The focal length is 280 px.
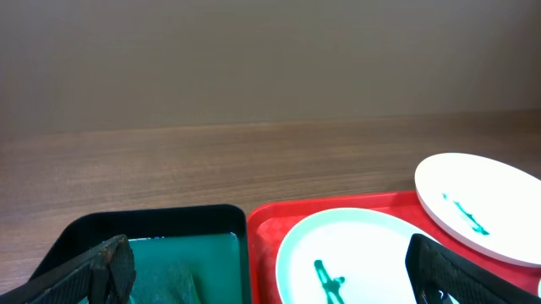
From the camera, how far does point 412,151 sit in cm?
51.9

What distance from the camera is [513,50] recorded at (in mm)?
641

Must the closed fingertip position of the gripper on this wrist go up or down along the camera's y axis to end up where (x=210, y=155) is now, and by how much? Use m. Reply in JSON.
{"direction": "up", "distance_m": 0.028}

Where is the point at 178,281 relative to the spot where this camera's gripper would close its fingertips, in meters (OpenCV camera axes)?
(-0.090, 0.092, 0.170)

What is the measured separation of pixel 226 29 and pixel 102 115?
29.9 centimetres

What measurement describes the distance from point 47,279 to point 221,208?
239mm

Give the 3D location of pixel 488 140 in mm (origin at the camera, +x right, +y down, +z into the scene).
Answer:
(453, -25, 569)

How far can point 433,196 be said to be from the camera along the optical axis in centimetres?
36.7

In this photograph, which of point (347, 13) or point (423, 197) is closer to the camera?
point (423, 197)

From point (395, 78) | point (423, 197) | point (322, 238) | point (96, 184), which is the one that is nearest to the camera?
point (322, 238)

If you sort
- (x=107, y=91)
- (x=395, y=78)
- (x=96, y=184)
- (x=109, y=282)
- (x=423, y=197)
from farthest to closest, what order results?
1. (x=395, y=78)
2. (x=107, y=91)
3. (x=96, y=184)
4. (x=423, y=197)
5. (x=109, y=282)

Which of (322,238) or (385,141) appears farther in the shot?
(385,141)

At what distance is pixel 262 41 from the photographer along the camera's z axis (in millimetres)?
530

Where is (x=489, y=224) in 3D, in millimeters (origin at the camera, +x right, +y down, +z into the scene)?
(270, 89, 337)

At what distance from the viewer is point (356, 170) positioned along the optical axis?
0.458m

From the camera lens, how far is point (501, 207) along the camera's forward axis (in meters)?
0.361

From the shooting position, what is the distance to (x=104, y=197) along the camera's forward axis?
38.0cm

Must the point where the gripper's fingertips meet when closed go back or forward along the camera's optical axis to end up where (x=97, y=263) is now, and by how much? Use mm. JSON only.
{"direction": "back", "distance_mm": 18}

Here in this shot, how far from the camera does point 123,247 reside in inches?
3.52

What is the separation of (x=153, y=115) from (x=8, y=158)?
0.243 m

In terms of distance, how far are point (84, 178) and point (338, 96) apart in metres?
0.509

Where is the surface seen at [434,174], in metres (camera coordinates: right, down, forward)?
(0.233, 0.031, 0.392)

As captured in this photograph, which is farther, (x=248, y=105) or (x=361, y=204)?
(x=248, y=105)

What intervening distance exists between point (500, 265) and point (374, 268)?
0.458ft

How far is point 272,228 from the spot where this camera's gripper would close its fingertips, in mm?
245

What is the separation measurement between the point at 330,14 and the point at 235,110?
26.6 centimetres

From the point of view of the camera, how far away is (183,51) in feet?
1.684
